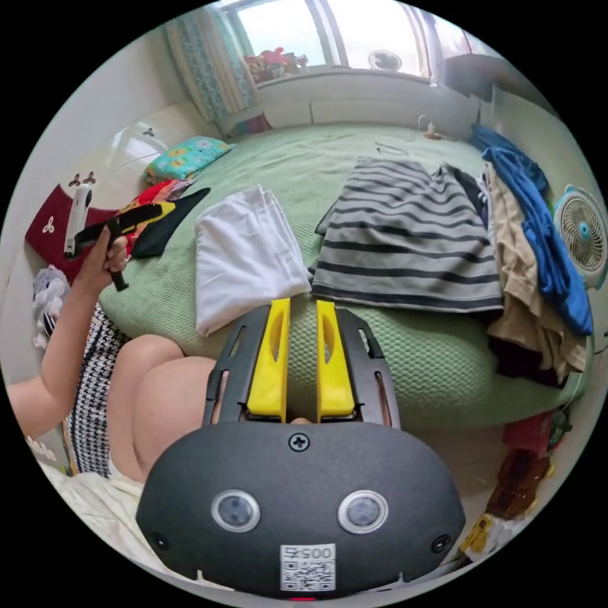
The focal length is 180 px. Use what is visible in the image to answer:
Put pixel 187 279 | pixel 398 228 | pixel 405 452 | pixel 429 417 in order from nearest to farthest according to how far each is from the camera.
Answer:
pixel 405 452 < pixel 429 417 < pixel 398 228 < pixel 187 279

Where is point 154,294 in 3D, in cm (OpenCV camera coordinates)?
(-33.2, -2.8, 30.4)

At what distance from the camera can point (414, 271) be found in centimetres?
16.9

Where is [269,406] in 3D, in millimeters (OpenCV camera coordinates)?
(-13, 37, 59)

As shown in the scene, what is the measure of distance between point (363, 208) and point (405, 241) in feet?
0.24

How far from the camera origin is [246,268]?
0.25 m

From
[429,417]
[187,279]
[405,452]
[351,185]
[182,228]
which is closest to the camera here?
[405,452]

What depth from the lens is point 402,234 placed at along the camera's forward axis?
190mm

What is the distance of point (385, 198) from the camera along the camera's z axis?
0.734ft

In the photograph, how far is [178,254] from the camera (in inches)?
12.95

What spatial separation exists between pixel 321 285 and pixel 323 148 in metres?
0.59

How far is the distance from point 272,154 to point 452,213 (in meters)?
0.64

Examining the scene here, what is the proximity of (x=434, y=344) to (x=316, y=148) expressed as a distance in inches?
27.03

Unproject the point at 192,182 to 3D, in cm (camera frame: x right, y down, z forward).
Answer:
(-50.2, -55.4, 57.5)

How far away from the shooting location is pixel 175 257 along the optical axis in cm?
32.9

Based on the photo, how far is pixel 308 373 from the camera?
0.609 ft

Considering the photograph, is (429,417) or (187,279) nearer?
(429,417)

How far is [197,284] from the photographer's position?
260 millimetres

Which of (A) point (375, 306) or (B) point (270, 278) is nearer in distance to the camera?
(A) point (375, 306)

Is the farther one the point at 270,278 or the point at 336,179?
the point at 336,179

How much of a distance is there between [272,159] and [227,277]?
50.9cm

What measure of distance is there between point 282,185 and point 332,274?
0.30 meters

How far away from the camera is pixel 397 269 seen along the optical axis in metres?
0.18
